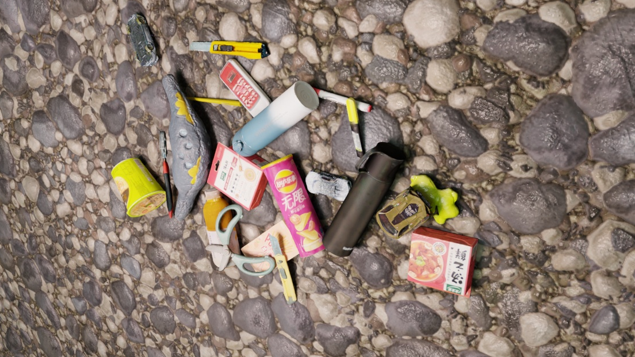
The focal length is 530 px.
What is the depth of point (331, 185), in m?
1.065
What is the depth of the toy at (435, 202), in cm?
97.3
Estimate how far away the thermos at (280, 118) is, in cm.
107.1
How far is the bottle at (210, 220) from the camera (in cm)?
125.0
